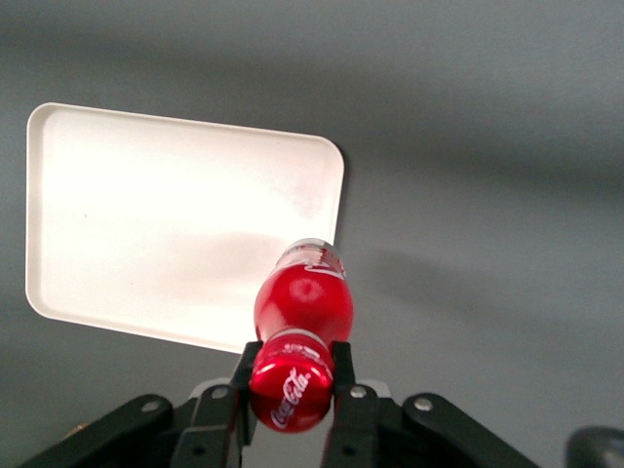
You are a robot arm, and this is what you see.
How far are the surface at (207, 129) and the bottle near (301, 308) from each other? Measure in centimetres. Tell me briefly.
Somewhere around 32.5 cm.
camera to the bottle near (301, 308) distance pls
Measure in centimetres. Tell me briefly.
Somewhere near 16.1 cm.
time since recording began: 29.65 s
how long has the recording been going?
29.65 s
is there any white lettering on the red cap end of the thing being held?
yes, there's white lettering on it.
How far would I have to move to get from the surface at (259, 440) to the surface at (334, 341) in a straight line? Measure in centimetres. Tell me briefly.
Estimated: 40.4 cm.
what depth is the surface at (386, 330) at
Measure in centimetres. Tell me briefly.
Approximately 44.0 cm.
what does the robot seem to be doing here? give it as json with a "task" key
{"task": "moving a coke bottle onto or off a tray"}
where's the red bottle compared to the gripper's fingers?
the red bottle is between the gripper's two black fingers.
